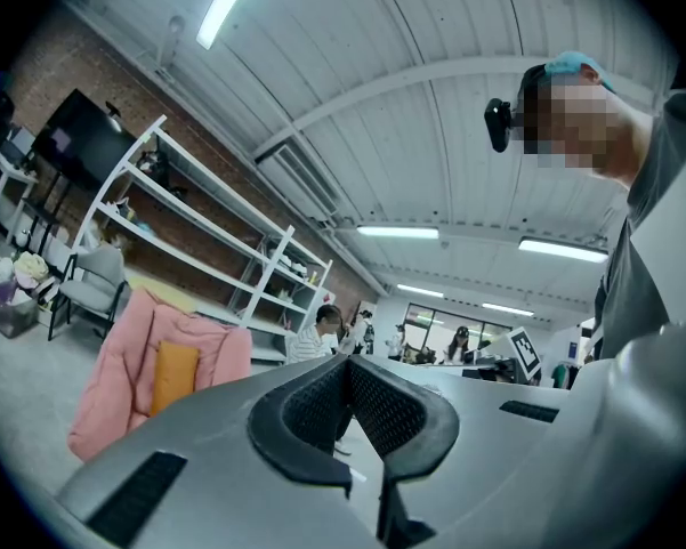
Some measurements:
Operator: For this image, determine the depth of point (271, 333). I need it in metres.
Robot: Maybe 2.968m.
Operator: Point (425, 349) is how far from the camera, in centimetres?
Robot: I'd estimate 493.3cm.
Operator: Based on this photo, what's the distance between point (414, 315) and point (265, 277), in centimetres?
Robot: It's about 514.3cm.
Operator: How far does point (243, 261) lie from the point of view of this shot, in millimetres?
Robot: The camera is 2409mm from point (243, 261).
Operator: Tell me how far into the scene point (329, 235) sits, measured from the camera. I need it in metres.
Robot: I'd estimate 3.381m.
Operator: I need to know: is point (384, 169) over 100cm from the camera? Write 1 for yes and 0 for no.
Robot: 1
